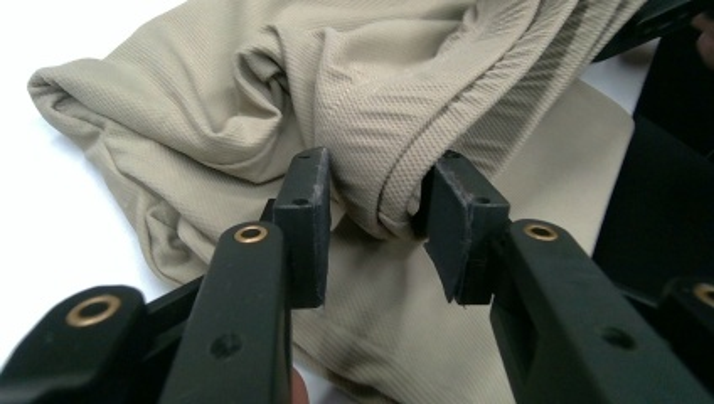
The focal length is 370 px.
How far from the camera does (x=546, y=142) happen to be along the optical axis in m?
0.16

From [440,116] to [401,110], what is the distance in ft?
0.03

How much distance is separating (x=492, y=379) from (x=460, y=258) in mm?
54

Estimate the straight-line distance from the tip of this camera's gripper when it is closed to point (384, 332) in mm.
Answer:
44

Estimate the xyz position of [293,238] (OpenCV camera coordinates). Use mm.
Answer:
(-13, 7, 75)

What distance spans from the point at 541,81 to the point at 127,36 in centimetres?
17.0

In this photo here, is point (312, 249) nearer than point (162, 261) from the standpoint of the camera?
Yes

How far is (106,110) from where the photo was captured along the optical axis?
0.11m

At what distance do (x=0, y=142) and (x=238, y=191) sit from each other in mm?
89

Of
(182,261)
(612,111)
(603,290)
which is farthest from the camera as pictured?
(612,111)

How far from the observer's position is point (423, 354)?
108mm

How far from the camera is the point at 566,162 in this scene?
160 mm

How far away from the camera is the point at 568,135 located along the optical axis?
0.552 ft

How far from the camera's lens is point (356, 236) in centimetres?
11.9

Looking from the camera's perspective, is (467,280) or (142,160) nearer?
(467,280)

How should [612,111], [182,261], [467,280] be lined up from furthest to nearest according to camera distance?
[612,111] → [182,261] → [467,280]

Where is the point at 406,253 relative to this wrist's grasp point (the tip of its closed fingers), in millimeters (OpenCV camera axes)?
(12, 22, 17)

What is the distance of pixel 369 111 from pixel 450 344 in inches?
2.87

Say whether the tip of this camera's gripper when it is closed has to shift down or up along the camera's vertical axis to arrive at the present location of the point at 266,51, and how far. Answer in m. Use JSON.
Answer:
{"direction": "up", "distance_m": 0.043}

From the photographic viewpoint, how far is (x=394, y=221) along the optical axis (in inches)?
3.84

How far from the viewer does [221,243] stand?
6.8 cm

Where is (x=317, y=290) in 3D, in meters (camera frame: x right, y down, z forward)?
(-0.009, 0.019, 0.078)

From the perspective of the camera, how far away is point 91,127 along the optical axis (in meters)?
0.11

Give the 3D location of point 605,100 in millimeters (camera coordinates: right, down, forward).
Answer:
(127, -52, 185)

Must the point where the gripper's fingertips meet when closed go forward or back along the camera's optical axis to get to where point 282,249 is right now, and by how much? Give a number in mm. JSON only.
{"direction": "back", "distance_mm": 41}

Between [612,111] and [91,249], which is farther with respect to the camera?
[612,111]
